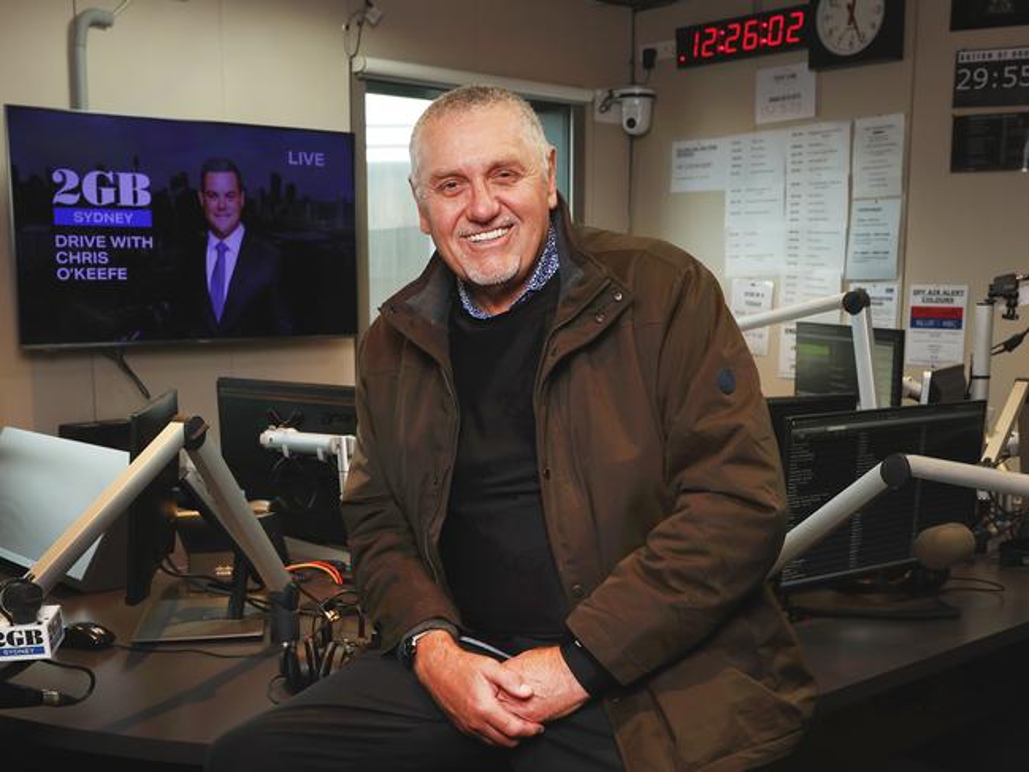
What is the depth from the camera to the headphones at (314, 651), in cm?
165.7
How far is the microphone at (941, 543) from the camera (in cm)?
170.3
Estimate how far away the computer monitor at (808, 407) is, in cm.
227.0
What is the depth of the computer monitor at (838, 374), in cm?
290.2
